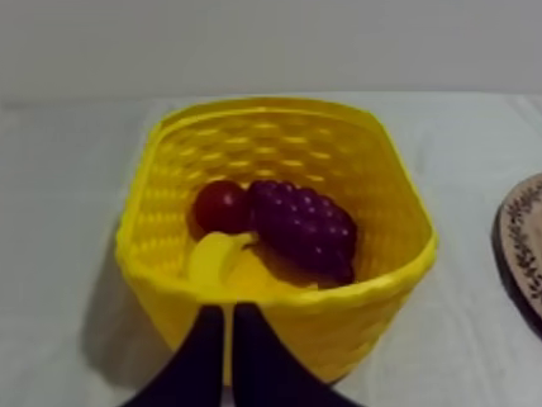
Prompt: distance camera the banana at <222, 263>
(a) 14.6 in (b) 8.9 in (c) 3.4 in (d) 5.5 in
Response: a

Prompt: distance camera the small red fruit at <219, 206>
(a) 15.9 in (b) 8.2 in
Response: a

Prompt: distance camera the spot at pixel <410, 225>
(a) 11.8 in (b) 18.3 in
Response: a

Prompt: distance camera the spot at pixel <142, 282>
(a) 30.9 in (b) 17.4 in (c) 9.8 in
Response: c

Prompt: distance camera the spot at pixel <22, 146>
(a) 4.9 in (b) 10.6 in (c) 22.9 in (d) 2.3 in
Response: c

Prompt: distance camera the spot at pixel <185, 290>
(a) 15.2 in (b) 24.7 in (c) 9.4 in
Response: c

